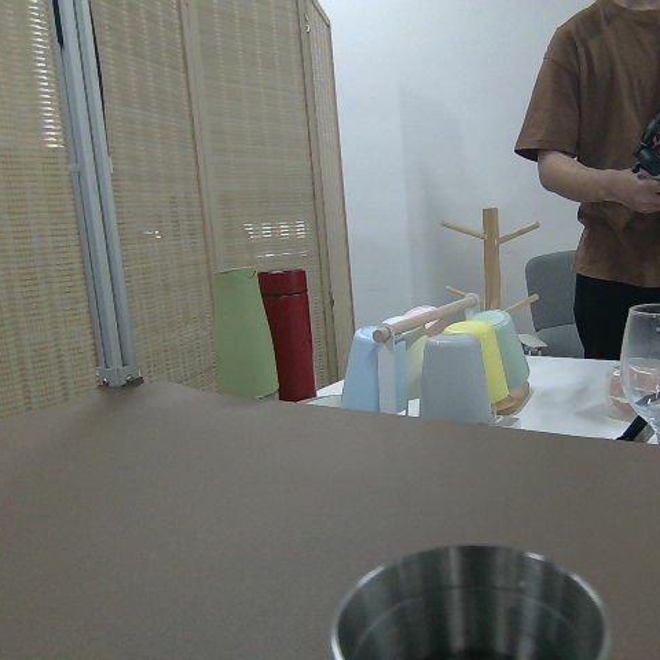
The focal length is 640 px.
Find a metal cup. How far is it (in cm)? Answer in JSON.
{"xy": [457, 601], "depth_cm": 22.9}
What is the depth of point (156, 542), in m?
0.379
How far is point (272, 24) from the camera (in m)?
1.718
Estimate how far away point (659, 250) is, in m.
1.377
